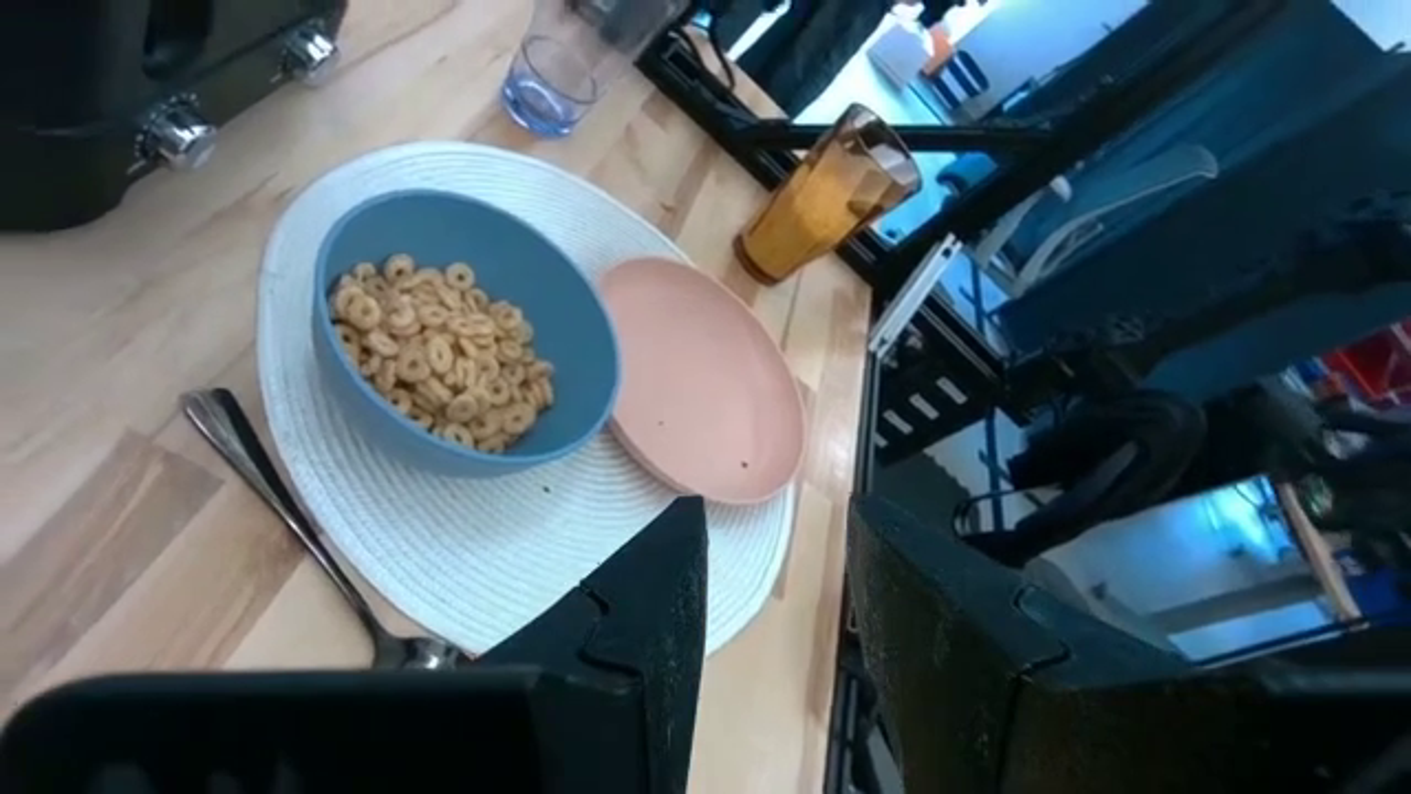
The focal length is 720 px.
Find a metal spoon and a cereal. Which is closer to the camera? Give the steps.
Metal spoon: at (212, 409), depth ~ 31.2 cm
Cereal: at (433, 342), depth ~ 34.6 cm
Depths: 31.2 < 34.6
Closer: metal spoon
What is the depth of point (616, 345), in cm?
39.1
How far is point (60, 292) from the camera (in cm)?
29.5
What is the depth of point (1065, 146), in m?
0.679
